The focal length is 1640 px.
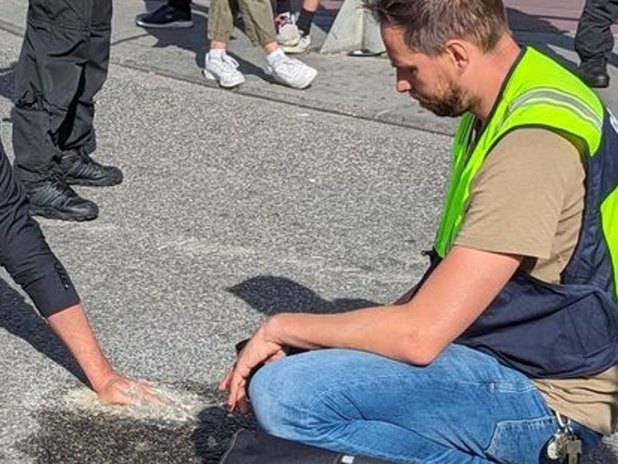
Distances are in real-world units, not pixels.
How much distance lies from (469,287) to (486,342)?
31 cm

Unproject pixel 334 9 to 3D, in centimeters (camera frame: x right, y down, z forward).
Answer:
(16, -141, 1051)

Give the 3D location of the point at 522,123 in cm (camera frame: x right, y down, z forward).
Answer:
(41, -21, 322)

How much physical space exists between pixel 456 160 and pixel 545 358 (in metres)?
0.48

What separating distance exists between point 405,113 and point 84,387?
346cm

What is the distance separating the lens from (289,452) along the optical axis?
117 inches

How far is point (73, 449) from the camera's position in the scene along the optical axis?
4293 mm

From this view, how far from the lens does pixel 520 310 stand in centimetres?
339

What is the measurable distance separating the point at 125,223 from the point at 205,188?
22.0 inches

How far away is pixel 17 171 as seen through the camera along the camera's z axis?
643cm

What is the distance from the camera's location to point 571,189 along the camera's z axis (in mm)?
3234

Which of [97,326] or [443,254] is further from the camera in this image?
[97,326]

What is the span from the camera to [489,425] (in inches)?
133

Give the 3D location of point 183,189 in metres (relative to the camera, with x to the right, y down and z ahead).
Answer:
(-0.51, -0.18, 6.72)

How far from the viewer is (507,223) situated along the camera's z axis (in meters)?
3.15

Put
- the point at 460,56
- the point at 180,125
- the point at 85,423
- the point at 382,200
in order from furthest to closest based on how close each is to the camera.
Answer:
the point at 180,125 > the point at 382,200 > the point at 85,423 > the point at 460,56

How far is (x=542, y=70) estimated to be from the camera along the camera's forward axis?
3368mm

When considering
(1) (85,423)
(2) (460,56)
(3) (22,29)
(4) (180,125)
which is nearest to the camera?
(2) (460,56)

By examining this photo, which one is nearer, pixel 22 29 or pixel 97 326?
pixel 97 326

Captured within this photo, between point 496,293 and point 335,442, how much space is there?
465mm

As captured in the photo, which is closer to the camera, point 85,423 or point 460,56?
point 460,56

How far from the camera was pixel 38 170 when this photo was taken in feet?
20.9

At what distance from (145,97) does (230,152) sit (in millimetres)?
1175
